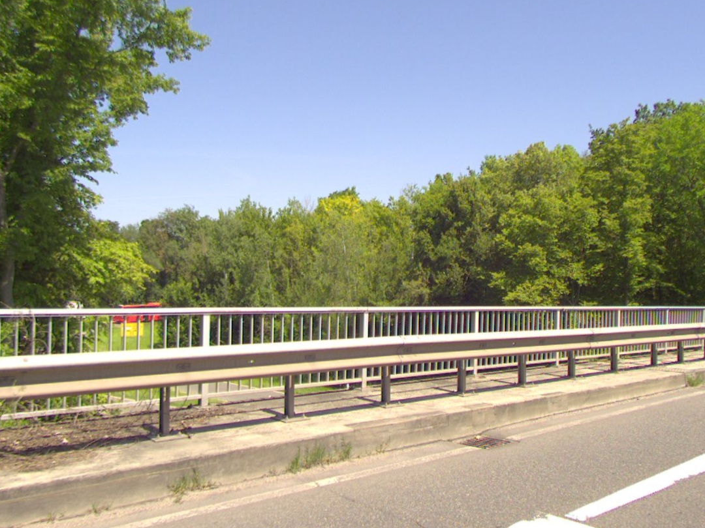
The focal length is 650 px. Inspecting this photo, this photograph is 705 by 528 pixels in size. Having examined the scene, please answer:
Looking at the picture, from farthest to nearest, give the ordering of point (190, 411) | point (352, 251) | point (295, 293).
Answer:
1. point (295, 293)
2. point (352, 251)
3. point (190, 411)

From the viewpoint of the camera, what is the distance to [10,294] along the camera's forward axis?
13202 millimetres

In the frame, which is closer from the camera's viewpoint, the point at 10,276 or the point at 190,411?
the point at 10,276

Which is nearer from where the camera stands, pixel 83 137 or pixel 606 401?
pixel 606 401

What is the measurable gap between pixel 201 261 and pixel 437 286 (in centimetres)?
3553

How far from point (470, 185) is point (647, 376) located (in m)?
35.7

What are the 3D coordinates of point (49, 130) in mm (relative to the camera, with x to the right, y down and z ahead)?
(-6423, -2715, 13523)

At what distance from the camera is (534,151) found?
4268cm

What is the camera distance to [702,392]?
10.2 m

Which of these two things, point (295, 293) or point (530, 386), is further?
point (295, 293)

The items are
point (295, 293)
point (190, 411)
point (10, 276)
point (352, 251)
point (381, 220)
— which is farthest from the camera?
point (381, 220)

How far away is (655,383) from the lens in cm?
1012

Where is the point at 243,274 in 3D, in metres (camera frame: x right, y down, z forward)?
(-10.51, 1.02, 61.31)

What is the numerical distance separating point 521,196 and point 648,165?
998cm

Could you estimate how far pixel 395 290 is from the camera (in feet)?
155

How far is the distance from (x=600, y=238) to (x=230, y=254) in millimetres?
40477

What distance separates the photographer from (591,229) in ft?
123

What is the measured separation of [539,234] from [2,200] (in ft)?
99.3

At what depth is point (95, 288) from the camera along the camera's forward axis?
644 inches

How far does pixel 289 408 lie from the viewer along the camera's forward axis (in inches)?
1600

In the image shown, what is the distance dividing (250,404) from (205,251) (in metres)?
36.2

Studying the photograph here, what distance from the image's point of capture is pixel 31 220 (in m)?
13.0

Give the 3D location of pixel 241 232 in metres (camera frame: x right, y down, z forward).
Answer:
(-13.13, -3.58, 76.00)
